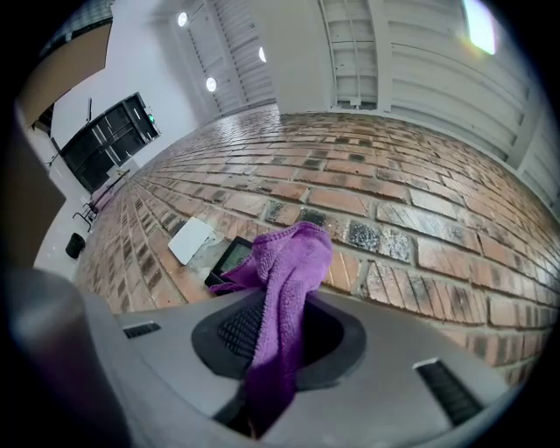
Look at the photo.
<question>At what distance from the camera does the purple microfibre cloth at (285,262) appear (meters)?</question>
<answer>Approximately 0.095 meters.</answer>
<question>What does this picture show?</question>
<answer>It shows a wide, fisheye-like view of a purple cloth at a grey and black gripper, with a brick surface and a white ceiling behind it.</answer>
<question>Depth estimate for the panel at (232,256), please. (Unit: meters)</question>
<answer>Approximately 0.181 meters.</answer>
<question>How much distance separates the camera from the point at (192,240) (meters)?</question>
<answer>Approximately 0.229 meters.</answer>
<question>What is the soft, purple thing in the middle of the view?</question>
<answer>A cloth</answer>
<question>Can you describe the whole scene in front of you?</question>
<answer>A purple cloth hangs in the middle of my gripper, in front of a brick surface with reddish, tan and dark bricks. A white, flat square object and a dark one lie near the cloth. Beyond the bricks are white walls and a pale, ribbed ceiling with bright lights.</answer>
